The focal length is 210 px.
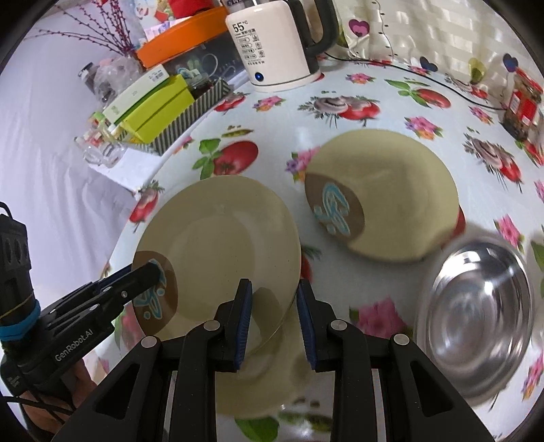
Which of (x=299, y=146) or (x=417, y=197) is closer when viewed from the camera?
(x=417, y=197)

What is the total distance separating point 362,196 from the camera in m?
0.17

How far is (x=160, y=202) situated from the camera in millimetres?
273

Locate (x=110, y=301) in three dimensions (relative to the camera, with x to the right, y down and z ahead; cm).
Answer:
(-10.7, 4.7, 10.3)

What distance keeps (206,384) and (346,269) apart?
0.14 meters

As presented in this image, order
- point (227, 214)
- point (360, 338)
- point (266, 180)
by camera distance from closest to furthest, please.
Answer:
point (360, 338)
point (227, 214)
point (266, 180)

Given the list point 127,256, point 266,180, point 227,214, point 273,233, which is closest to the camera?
point 273,233

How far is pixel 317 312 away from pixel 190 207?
0.14 meters

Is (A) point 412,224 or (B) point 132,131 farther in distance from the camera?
(B) point 132,131

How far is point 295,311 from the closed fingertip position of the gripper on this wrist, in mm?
38

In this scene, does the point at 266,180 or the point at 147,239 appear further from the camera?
the point at 266,180

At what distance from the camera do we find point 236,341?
7.1 cm

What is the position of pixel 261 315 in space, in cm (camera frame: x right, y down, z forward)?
(-0.6, 5.2, 12.1)

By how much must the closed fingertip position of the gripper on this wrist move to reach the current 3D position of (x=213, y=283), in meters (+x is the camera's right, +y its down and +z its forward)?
(-0.044, 0.002, 0.018)

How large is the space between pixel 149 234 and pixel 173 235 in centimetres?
2.5

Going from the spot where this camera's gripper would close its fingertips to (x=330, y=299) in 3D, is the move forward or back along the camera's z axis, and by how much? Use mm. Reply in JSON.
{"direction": "forward", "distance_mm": 23}

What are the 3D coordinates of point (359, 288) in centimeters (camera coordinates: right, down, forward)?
(6.8, 4.5, 14.8)

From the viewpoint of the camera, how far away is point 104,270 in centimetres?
25.8

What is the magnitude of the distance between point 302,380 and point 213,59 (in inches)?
24.47

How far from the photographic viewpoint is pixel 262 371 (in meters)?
0.14

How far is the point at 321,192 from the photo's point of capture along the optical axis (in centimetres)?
17.7

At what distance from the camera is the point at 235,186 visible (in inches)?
6.38

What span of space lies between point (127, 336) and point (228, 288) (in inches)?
7.25

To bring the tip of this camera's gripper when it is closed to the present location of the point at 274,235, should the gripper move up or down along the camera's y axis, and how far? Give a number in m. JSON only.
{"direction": "up", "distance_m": 0.034}

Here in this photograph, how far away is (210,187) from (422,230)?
182mm

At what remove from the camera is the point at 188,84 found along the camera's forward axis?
35.2cm

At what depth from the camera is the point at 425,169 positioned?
0.16 metres
